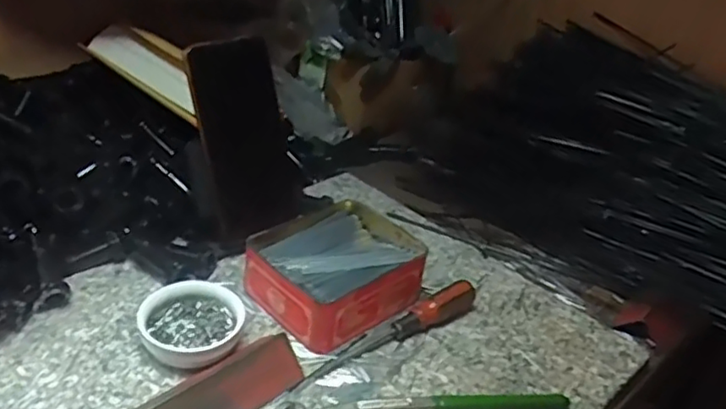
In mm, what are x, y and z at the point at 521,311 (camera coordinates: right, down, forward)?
(133, 90, 560)

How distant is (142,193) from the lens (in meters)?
0.565

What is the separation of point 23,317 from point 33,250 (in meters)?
0.052

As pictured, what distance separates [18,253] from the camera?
48.2cm

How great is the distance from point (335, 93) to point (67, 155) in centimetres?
36.4

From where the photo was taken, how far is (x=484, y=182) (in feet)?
2.340

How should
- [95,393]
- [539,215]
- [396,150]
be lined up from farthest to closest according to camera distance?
[396,150]
[539,215]
[95,393]

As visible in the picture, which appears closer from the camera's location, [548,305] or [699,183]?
[548,305]

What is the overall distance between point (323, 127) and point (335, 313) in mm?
356

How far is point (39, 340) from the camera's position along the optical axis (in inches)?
18.08

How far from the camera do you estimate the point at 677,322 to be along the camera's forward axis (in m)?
0.595

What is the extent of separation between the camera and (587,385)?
493 millimetres

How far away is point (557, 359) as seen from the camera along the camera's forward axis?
1.684 ft

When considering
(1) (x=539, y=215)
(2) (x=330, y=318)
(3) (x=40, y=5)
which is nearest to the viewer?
(2) (x=330, y=318)

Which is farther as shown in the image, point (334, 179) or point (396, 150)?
point (396, 150)

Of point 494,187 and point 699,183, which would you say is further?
point 494,187

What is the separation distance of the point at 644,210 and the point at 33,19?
609 millimetres

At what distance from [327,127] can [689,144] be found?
0.390 meters

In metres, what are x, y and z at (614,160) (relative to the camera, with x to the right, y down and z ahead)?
(0.256, -0.045, 0.677)

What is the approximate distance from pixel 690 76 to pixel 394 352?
444mm

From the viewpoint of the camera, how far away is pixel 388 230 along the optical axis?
562mm

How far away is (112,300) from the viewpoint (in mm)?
506

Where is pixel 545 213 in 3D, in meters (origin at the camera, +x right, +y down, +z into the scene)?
(0.184, 0.009, 0.671)
